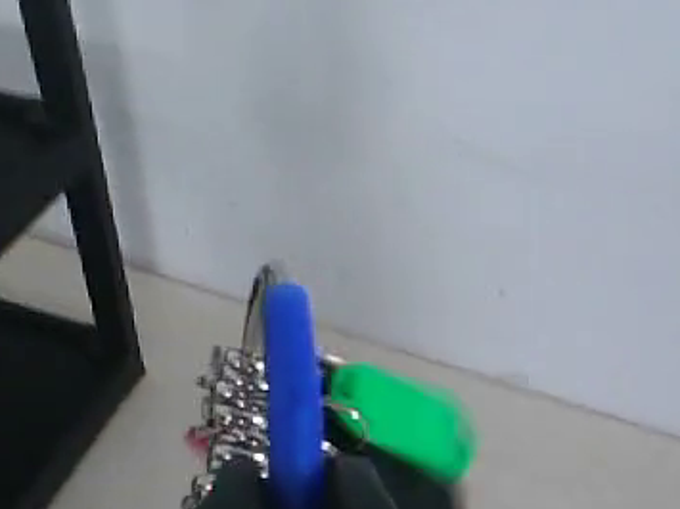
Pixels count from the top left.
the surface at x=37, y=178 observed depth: 0.43 metres
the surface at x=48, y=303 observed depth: 0.63 metres
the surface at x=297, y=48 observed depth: 0.49 metres
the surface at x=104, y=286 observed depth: 0.54 metres
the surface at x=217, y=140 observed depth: 0.56 metres
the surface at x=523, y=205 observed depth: 0.49 metres
